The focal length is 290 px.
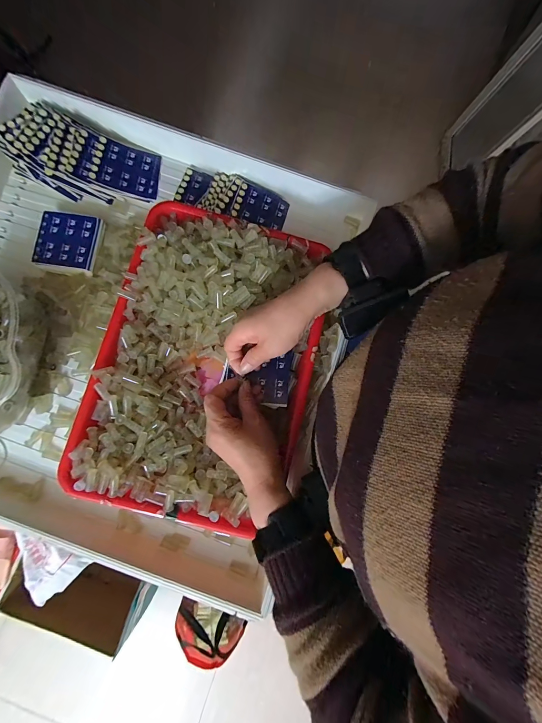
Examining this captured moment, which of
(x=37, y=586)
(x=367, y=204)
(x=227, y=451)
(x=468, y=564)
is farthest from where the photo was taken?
(x=37, y=586)

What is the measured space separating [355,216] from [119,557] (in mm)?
573

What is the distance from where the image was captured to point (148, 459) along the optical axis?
0.36m

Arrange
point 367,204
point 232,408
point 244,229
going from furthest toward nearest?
point 367,204
point 244,229
point 232,408

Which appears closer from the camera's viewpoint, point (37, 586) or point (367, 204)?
point (367, 204)

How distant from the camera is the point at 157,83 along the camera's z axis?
0.40m

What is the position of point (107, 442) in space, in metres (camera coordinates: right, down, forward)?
(-0.193, 0.095, 0.347)

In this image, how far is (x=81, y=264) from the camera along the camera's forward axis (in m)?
0.41

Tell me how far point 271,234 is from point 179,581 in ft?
1.47

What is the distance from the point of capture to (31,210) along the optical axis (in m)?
0.44

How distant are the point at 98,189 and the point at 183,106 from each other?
0.559 feet

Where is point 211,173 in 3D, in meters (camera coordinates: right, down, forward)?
(-0.096, -0.301, 0.472)

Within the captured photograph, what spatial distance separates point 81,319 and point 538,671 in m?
0.50

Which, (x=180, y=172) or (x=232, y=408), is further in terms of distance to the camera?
(x=180, y=172)

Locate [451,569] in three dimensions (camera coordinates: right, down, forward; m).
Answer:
(0.090, 0.103, 0.146)

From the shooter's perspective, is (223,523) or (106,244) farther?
(106,244)

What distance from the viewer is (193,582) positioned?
0.34 meters

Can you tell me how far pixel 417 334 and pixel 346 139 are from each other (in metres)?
0.36

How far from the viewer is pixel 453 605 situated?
0.471ft

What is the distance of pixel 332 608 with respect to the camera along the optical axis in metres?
0.25

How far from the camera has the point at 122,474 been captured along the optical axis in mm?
344

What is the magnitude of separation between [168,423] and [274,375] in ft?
0.49

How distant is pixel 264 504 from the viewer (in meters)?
0.30
